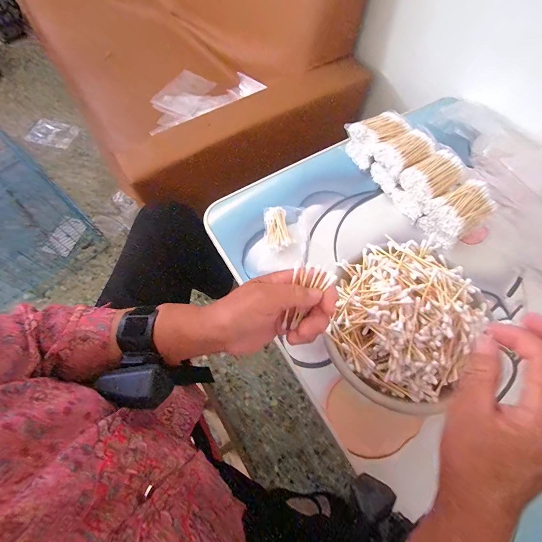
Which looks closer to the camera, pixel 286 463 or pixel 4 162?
pixel 286 463

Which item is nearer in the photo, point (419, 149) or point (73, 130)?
point (419, 149)

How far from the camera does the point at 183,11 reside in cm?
145.4

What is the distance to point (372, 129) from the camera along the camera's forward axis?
1.554ft

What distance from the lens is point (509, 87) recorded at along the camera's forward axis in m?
0.731

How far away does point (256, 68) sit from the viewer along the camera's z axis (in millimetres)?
1440

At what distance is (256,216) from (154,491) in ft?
1.179

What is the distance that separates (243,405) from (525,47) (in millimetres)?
1139

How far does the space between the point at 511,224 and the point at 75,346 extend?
0.614 meters

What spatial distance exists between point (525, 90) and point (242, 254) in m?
0.821

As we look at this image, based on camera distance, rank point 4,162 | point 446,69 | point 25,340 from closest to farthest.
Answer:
point 25,340
point 446,69
point 4,162

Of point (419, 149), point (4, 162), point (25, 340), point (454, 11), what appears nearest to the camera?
point (25, 340)

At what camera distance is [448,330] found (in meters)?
0.291

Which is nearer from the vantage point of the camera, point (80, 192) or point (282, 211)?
point (282, 211)

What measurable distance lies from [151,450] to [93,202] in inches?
49.95

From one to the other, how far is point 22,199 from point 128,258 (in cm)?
94.7

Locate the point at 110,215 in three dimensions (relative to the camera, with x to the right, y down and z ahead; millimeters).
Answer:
(-591, -206, 1084)

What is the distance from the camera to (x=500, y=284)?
0.425 metres

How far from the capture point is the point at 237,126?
68.1 cm

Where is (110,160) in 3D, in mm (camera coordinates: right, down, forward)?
(-716, -493, 1313)

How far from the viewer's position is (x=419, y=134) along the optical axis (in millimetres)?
450

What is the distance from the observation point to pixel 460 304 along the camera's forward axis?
29.9 centimetres

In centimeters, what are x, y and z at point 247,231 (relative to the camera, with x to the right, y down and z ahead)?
(-3.6, -6.2, 46.3)
